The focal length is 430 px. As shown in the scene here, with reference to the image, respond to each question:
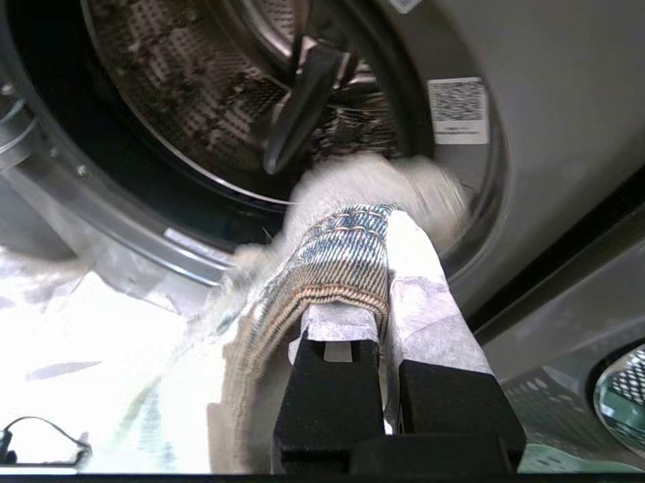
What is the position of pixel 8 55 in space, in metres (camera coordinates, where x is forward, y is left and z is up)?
(0.434, 0.308, 0.183)

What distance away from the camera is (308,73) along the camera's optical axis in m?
0.89

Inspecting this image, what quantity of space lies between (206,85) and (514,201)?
0.62m

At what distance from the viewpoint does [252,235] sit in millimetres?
630

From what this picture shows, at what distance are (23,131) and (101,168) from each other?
8.8 centimetres

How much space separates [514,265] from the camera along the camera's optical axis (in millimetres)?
456

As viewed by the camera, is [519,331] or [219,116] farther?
[219,116]

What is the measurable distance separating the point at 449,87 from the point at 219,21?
25.92 inches

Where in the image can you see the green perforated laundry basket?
[535, 461]

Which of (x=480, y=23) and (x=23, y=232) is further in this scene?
(x=23, y=232)

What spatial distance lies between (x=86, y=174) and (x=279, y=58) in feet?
1.64

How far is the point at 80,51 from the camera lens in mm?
523

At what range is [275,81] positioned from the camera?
931mm

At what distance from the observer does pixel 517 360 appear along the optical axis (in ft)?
1.86

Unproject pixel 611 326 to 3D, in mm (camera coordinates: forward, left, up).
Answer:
(410, -280, -82)

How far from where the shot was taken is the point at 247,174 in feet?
2.37

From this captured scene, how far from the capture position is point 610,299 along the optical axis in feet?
1.26
